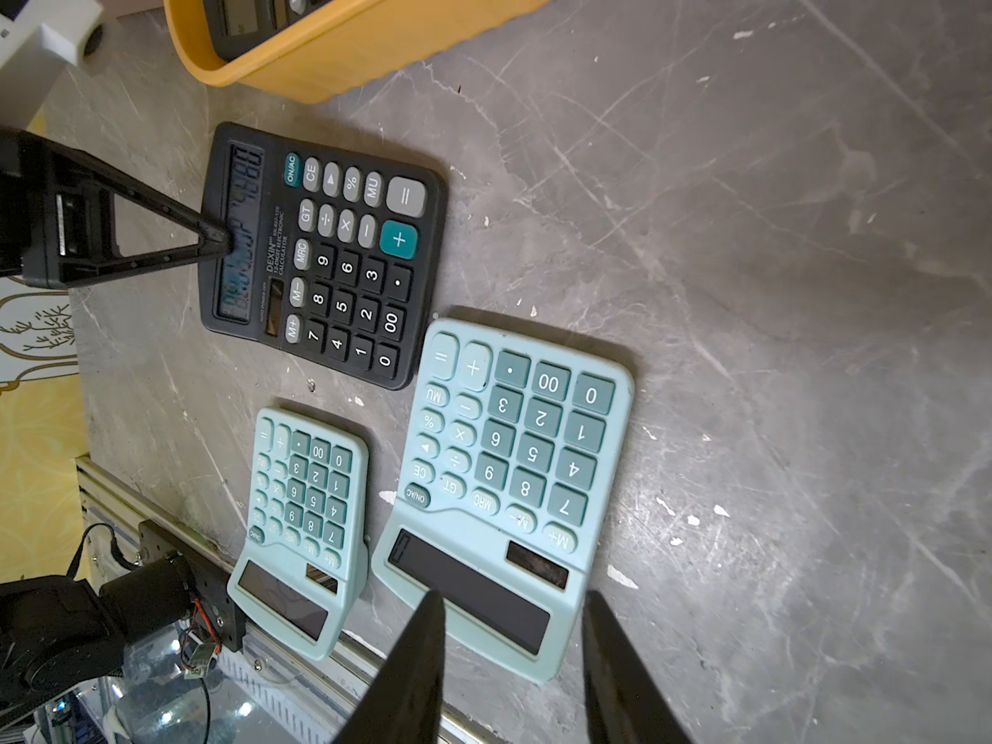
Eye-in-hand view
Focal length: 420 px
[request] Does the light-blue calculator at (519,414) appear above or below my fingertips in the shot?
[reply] above
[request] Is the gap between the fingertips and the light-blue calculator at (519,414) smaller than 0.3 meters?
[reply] yep
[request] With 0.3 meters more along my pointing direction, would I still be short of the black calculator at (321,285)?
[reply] nope
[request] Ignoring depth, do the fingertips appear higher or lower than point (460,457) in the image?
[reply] lower
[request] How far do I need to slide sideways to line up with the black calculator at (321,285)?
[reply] 0.12 meters to the left
